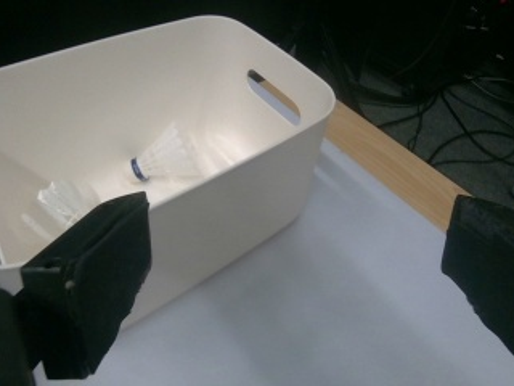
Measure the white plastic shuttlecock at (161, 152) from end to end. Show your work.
Real span ≈ 6.2 cm
Edges: (141, 154), (193, 149)
Span in the image = √((193 − 141)² + (154 − 149)²) = 52 px
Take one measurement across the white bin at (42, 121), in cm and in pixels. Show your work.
Real span ≈ 22.5 cm
Edges: (103, 40), (175, 296)
Span in the image = √((175 − 103)² + (296 − 40)²) = 266 px
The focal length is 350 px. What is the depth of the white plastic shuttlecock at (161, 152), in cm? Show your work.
Depth = focal length × real span ÷ span in the image = 350 × 6.2 ÷ 52 = 41.7 cm
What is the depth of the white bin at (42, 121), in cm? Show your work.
Depth = focal length × real span ÷ span in the image = 350 × 22.5 ÷ 266 = 29.6 cm
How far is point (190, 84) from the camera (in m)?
0.377
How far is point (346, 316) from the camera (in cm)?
30.8
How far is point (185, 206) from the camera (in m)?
0.210
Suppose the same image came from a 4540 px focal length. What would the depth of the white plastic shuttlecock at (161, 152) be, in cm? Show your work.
Depth = focal length × real span ÷ span in the image = 4540 × 6.2 ÷ 52 = 541.3 cm
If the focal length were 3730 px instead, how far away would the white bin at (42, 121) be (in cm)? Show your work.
Depth = focal length × real span ÷ span in the image = 3730 × 22.5 ÷ 266 = 315.5 cm
